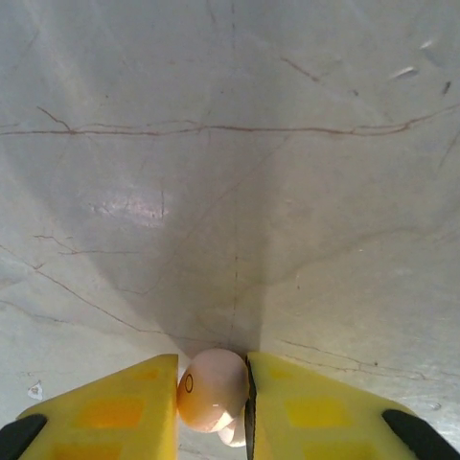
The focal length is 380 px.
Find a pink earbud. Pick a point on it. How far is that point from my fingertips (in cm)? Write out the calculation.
Where the fingertips would meet: pixel (212, 373), depth ≈ 9.3 cm
Pink earbud: pixel (211, 386), depth ≈ 8.2 cm
Ahead = object depth - fingertip depth = 8.2 - 9.3 = -1.1 cm
Right of the fingertips ≈ 0.0 cm
Down from the fingertips ≈ -0.1 cm
Straight-line distance = √(ahead² + right² + down²) = √((-1.1)² + 0.0² + (-0.1)²) = 1.1 cm
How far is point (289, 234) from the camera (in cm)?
7.3
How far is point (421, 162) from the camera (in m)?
0.061
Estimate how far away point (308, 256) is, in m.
0.074
